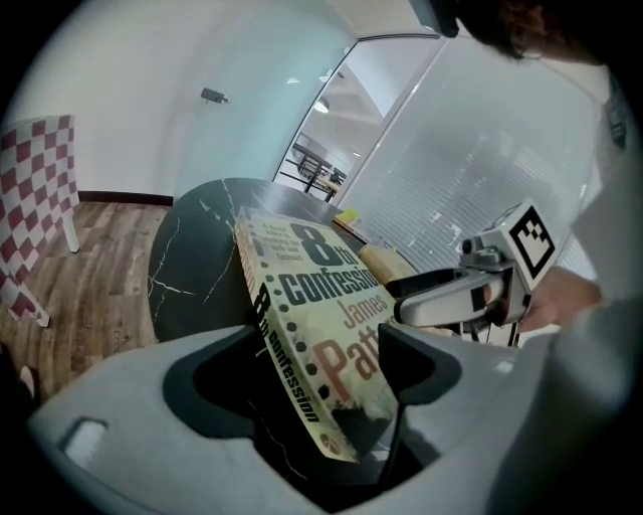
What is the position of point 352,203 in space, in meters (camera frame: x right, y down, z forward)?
(0.187, -0.316, 0.893)

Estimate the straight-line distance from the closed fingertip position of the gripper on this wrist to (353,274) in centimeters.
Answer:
9.0

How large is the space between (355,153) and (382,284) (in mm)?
3460

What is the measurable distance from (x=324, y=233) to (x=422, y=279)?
0.542 ft

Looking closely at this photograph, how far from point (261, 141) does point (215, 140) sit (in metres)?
0.416

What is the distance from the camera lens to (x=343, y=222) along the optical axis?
0.486 metres

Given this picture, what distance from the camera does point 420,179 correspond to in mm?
635

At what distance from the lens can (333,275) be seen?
0.164 metres

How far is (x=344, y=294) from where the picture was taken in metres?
0.148

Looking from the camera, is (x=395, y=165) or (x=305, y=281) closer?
(x=305, y=281)

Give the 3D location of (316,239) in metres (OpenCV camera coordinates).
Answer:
(-0.007, -0.022, 0.213)

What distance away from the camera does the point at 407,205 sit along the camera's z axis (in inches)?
27.10

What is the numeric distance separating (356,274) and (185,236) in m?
0.208

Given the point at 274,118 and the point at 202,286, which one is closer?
the point at 202,286

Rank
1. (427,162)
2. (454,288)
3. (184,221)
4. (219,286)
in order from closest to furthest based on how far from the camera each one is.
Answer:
(454,288), (219,286), (184,221), (427,162)

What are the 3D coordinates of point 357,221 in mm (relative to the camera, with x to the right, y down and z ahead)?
(142, -133, 588)

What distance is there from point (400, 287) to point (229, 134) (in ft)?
5.114

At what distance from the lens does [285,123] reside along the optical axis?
1.151 metres

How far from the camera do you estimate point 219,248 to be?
0.149 m

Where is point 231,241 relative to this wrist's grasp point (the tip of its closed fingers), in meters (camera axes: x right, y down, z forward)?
(-0.118, -0.069, 0.058)

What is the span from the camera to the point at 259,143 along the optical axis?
115.8 centimetres

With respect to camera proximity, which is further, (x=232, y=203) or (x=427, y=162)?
(x=427, y=162)

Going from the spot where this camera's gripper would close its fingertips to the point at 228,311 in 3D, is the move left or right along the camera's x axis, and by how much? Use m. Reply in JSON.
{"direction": "left", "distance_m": 0.082}

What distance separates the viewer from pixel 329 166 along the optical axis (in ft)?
7.030

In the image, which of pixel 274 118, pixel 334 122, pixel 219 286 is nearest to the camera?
pixel 219 286

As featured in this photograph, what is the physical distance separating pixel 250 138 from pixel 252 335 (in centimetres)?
158.7
